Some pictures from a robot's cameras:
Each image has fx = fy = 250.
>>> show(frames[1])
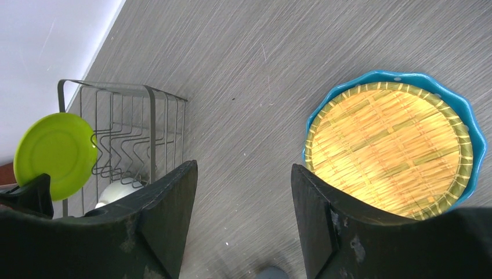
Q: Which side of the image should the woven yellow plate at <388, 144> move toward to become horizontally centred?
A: left
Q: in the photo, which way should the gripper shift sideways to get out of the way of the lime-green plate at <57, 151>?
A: right
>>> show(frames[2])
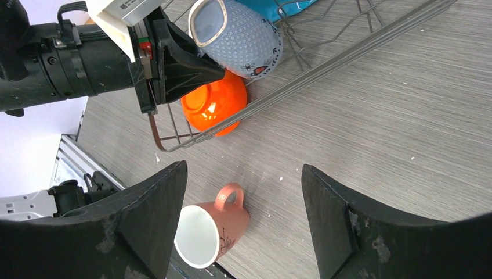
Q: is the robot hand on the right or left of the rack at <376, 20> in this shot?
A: left
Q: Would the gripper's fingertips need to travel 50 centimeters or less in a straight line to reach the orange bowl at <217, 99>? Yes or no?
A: yes
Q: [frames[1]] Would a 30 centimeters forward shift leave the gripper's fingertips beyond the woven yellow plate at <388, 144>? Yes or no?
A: yes
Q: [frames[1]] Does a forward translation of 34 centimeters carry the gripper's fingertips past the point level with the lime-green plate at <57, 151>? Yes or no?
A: yes
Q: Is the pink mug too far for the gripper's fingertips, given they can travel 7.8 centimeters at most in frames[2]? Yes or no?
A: yes
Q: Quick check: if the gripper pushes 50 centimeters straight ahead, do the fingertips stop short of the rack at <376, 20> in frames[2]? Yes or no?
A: no
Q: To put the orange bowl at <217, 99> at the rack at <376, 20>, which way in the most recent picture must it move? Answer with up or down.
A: up
